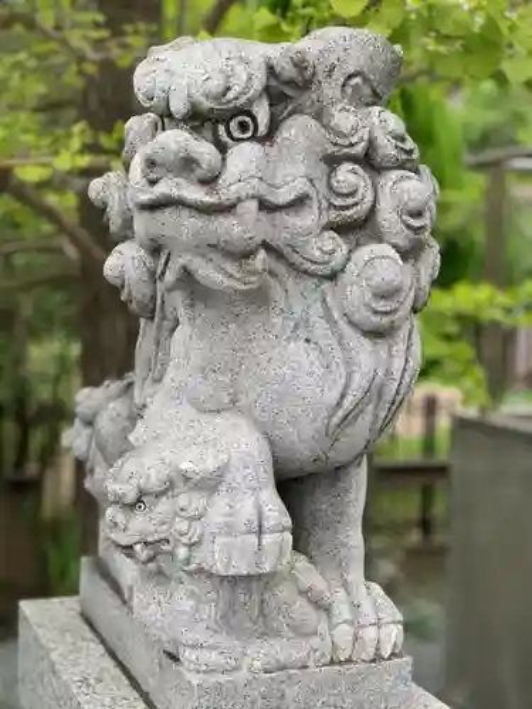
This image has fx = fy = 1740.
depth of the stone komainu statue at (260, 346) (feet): 7.1
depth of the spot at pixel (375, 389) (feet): 7.0
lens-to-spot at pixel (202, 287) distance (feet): 7.0
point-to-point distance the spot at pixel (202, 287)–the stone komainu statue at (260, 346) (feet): 0.3
